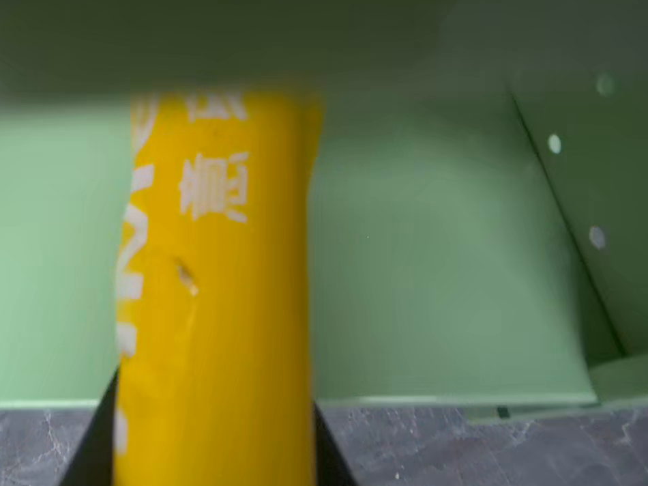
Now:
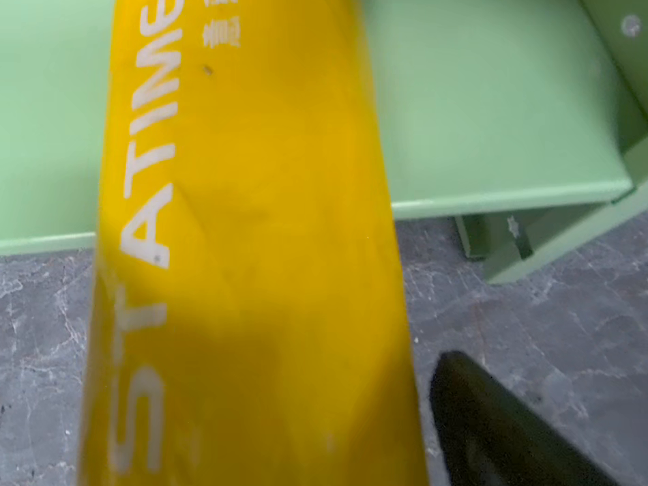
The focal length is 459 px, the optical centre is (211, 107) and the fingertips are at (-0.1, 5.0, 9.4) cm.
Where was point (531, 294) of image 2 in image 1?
[509, 434]
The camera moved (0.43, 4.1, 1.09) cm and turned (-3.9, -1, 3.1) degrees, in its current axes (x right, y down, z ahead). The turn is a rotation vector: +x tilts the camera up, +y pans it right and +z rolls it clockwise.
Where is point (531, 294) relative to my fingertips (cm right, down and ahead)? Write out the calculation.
Match in image 1: (509, 434)
Lens distortion: small, but non-square pixels can throw off triangulation
Depth by eye ≈ 21.7 cm
Right of the camera ≈ 15.2 cm
Down from the camera ≈ 8.3 cm
Offset = (right, down, depth) - fingertips = (15.2, 8.3, 21.7) - (-0.1, 5.0, 9.4) = (15.3, 3.3, 12.3) cm
Between the fingers? no
